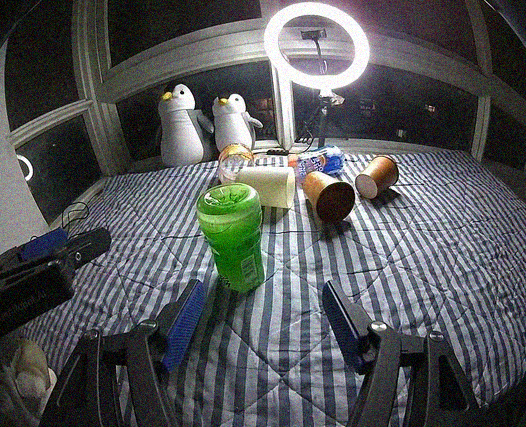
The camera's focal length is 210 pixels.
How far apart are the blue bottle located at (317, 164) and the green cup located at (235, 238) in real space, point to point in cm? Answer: 30.3
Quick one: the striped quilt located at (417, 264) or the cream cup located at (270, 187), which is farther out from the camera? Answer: cream cup
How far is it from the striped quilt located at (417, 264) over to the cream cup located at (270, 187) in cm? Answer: 26.7
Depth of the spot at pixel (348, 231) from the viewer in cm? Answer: 31.9
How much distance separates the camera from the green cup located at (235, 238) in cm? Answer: 20.4
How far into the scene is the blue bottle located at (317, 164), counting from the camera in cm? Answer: 43.8
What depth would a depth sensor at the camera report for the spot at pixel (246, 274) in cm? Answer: 23.8
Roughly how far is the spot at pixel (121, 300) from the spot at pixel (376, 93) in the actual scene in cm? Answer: 88.4
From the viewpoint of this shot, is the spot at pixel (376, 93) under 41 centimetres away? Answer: No.
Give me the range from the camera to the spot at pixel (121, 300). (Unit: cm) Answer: 24.6
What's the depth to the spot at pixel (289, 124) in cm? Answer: 65.5
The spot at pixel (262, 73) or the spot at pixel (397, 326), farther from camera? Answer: spot at pixel (262, 73)
